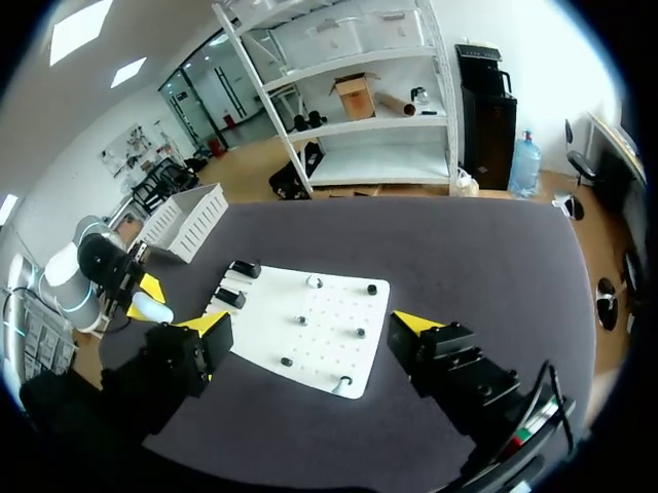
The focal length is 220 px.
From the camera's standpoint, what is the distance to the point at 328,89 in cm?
143.7

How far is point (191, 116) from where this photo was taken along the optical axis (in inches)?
130.13

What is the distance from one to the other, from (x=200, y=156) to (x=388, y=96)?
4.50 m

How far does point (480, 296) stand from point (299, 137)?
1.47 meters

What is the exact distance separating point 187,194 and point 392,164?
137.8cm

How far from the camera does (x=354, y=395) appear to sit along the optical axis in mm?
196

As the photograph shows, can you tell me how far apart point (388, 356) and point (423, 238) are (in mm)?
186

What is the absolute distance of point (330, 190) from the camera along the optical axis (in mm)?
1734

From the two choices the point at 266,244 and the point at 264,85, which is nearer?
the point at 266,244

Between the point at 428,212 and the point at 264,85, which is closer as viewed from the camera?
the point at 428,212

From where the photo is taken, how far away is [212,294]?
0.39m

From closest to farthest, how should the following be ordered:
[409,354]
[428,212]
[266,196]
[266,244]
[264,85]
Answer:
[409,354] → [428,212] → [266,244] → [264,85] → [266,196]

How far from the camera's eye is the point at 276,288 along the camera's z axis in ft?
1.10

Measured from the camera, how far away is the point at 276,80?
43.26 inches

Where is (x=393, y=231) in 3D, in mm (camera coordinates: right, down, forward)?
(126, -13, 341)

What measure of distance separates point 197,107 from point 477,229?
4.88 m

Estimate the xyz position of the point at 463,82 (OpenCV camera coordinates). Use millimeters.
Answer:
(993, -1062, 917)

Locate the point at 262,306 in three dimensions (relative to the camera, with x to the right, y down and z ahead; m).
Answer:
(-0.083, 0.105, 0.320)

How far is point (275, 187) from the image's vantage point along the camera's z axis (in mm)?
1904

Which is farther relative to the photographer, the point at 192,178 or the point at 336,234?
the point at 192,178

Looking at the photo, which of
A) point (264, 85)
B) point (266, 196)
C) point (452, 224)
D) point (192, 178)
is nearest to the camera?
point (452, 224)

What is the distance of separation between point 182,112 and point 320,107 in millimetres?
3314

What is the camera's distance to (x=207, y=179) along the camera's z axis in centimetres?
330.7
